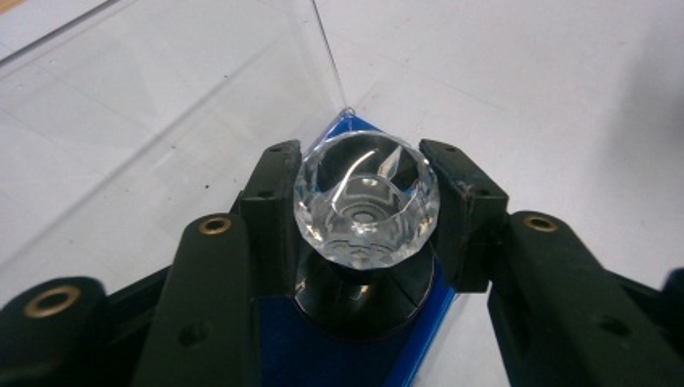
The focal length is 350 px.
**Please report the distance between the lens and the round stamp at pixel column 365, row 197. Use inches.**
Approx. 3.6 in

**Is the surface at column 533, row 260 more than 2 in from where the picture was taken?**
Yes

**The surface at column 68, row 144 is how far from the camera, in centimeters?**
Approx. 17.2 cm

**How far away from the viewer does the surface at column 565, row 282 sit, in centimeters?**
Approx. 6.0 cm

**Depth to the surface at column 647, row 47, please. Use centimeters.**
Approx. 24.1 cm

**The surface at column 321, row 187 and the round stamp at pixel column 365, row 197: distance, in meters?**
Approx. 0.012 m

